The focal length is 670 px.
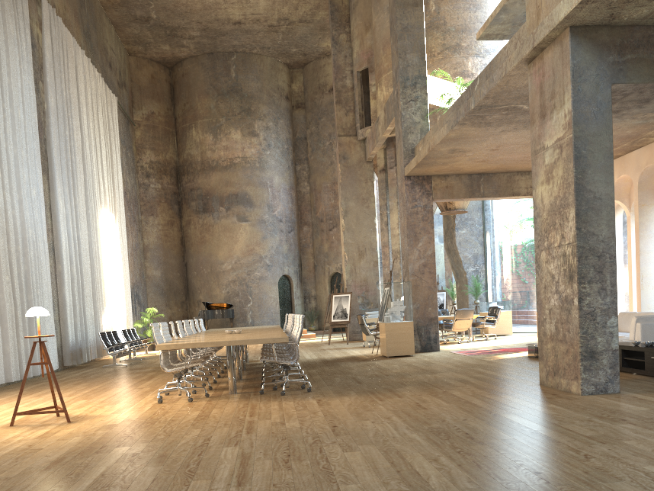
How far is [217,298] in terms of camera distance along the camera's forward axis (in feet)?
91.2

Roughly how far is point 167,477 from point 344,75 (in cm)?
1924

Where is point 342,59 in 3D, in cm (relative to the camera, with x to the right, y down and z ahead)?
(51, -576, 2234)

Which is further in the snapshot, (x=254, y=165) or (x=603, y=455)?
(x=254, y=165)

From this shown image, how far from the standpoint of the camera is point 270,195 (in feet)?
93.5

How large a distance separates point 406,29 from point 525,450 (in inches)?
482

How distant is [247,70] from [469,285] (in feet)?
44.1

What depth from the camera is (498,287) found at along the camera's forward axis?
32148 mm

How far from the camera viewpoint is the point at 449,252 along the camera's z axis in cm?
2244

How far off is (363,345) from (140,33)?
15.6 metres

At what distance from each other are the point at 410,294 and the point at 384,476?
154 ft

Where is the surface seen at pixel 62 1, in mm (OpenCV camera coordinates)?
(-6952, -6315, 19114)

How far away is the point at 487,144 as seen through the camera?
486 inches

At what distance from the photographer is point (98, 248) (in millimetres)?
19450

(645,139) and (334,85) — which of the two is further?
(334,85)

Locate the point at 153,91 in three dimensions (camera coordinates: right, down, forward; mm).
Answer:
(-7061, -6181, 28955)

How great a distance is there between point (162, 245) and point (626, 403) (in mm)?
24105

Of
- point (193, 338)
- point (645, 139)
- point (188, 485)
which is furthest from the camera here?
point (645, 139)

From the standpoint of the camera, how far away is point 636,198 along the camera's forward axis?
44.0ft

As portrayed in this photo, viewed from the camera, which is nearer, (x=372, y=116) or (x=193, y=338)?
(x=193, y=338)

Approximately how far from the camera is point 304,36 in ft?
89.9

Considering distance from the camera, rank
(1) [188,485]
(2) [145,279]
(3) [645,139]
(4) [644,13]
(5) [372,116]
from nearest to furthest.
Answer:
(1) [188,485] → (4) [644,13] → (3) [645,139] → (5) [372,116] → (2) [145,279]

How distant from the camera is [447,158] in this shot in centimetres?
1333
